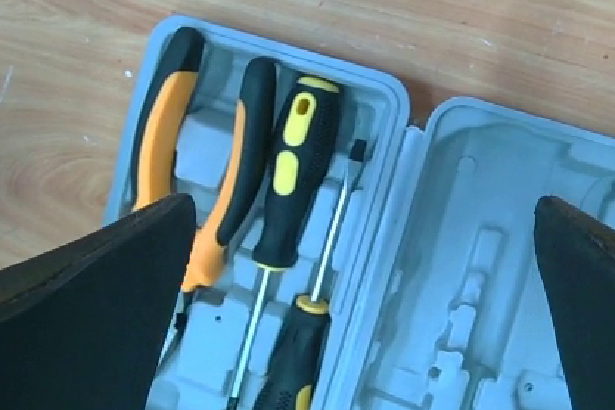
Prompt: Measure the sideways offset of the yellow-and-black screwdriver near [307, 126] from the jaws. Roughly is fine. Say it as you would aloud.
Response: Left twenty-six millimetres.

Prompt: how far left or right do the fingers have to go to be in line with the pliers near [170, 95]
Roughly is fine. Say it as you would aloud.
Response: Left eighty-four millimetres.

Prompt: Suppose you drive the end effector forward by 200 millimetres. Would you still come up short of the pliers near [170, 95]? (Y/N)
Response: N.

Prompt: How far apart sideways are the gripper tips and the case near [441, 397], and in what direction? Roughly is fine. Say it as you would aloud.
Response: Right thirty millimetres.

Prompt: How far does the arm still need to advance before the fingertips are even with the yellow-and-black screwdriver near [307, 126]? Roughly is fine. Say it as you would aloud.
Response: Seventy-four millimetres.

